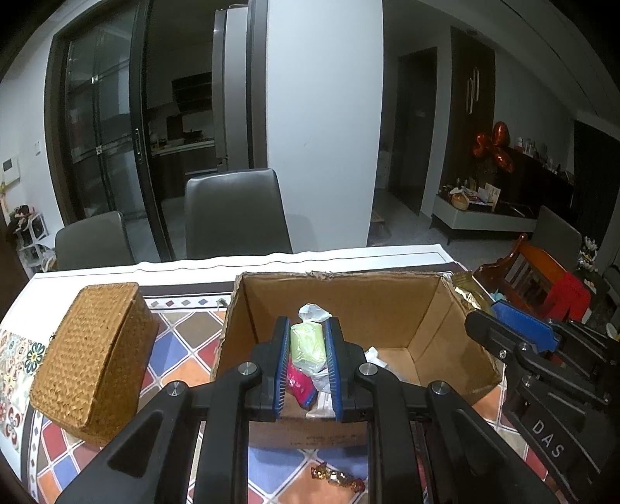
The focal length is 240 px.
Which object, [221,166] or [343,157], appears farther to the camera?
[221,166]

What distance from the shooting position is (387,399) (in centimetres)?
6.0

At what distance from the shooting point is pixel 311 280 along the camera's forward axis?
245 millimetres

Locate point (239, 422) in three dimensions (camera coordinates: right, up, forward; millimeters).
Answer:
(-18, -43, 52)

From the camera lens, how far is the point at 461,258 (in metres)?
1.88

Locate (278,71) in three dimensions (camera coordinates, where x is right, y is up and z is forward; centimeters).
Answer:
(-14.0, 91.2, 85.6)

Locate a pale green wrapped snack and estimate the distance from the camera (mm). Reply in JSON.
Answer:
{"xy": [307, 345], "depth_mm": 109}

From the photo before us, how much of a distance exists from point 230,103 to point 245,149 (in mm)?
303

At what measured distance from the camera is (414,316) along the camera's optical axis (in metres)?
0.28

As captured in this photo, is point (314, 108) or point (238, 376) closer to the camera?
point (238, 376)

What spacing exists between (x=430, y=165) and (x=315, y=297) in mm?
2630

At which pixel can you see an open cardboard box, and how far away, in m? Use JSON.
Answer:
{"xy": [422, 306], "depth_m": 0.273}

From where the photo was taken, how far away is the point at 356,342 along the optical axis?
0.31 meters

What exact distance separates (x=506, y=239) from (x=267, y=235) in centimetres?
299.1

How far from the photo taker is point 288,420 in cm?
12.7

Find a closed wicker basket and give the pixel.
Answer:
(93,357)

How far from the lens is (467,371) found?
0.18m

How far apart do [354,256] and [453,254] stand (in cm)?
186.0

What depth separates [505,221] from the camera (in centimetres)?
195.9

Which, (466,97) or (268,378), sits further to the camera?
(466,97)
